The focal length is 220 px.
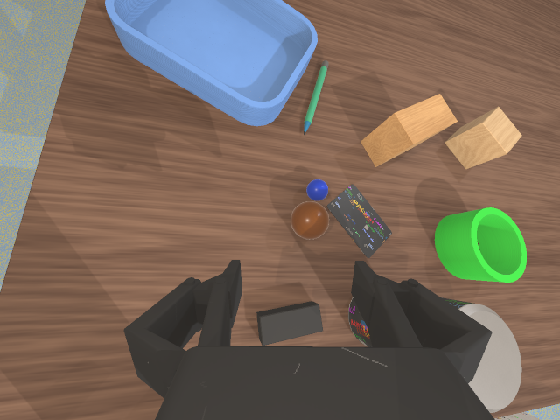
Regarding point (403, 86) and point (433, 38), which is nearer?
point (403, 86)

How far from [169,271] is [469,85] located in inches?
23.29

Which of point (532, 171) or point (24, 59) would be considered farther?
point (24, 59)

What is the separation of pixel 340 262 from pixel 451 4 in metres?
0.608

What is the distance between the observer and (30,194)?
0.200 meters

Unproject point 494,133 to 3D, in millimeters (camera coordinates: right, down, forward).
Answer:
(305, -109, 308)

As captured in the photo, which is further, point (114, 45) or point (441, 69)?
point (441, 69)

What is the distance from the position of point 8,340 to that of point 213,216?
187 mm

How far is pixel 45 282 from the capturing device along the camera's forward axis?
189mm

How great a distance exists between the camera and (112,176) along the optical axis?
0.221 meters

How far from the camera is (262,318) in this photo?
0.209 metres

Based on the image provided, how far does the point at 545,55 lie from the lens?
518mm

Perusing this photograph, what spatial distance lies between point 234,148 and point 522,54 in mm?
705

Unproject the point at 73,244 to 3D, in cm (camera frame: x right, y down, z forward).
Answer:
(-19.0, 3.2, 20.0)

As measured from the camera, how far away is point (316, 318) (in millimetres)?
222

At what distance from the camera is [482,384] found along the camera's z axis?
13.9 centimetres

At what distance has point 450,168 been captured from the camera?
349 mm

